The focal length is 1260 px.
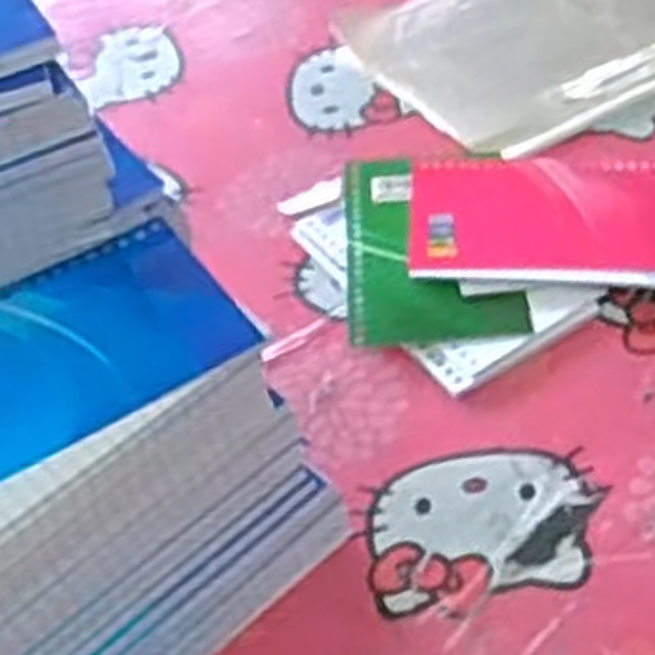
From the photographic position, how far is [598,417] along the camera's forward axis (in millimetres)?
510

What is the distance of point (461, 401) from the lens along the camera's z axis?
0.521 metres

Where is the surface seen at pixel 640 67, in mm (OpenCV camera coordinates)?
(169, -140, 667)

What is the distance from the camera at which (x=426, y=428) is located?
20.25 inches

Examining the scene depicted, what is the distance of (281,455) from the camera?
45.1cm

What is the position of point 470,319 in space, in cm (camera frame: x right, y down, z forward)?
(6.2, -0.3, 54.4)

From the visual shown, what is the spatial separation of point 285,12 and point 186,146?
13.9cm

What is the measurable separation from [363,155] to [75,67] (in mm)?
195

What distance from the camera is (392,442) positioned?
51.2 cm

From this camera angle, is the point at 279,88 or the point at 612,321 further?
the point at 279,88

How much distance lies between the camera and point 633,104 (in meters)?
0.648

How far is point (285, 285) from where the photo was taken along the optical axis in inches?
22.93

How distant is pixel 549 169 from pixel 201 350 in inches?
10.01

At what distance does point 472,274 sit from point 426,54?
0.195 metres

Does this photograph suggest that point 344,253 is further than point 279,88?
No

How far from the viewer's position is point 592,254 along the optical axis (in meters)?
0.562

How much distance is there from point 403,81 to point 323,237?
136 millimetres

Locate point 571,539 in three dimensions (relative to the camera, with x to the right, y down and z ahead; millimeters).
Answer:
(91, 79, 471)

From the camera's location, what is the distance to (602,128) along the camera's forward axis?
638 millimetres

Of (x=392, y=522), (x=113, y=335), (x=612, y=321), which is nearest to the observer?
(x=113, y=335)

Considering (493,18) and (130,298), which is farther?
(493,18)

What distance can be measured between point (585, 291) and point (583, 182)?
0.070 meters

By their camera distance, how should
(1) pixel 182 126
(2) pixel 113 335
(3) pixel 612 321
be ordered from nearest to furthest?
(2) pixel 113 335 → (3) pixel 612 321 → (1) pixel 182 126
